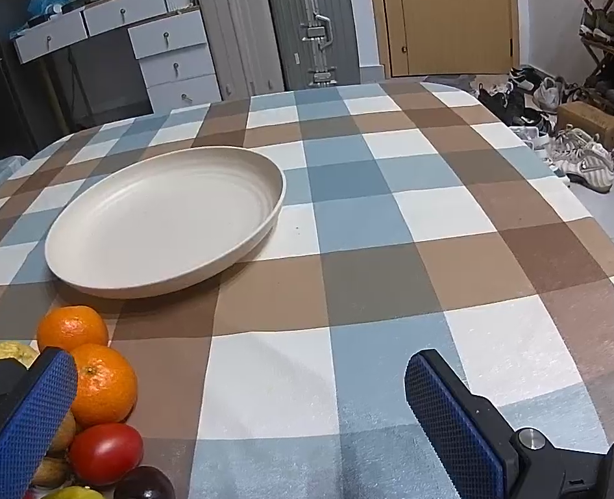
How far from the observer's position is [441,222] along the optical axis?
28.9 centimetres

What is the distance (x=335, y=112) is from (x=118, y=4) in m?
1.66

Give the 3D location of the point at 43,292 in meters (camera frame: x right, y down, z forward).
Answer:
(-0.211, 0.036, 0.270)

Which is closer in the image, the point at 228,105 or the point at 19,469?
the point at 19,469

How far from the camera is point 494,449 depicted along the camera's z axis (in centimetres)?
6.9

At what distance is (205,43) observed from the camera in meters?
1.67

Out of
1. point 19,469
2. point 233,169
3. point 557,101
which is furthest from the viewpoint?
point 557,101

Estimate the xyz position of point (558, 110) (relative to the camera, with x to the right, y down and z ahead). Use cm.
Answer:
(102.4, -53.1, 128.6)

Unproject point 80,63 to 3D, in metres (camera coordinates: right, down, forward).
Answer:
(-1.271, -1.088, 1.850)

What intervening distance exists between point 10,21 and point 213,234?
7.420 ft

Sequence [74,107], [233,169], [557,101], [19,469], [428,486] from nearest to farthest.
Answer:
[19,469]
[428,486]
[233,169]
[557,101]
[74,107]

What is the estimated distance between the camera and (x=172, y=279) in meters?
0.23

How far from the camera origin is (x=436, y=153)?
1.244 ft

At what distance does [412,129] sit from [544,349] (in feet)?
1.01

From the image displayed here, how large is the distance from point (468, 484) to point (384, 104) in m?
0.50

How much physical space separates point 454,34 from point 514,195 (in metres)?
2.38

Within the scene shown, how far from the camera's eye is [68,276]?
0.26m

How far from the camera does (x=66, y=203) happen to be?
0.39 m

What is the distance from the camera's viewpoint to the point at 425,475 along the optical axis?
0.15 metres

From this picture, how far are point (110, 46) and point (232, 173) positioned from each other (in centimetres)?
209.7

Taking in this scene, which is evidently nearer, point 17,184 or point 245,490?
point 245,490

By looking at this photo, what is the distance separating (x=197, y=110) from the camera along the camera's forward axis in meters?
0.59
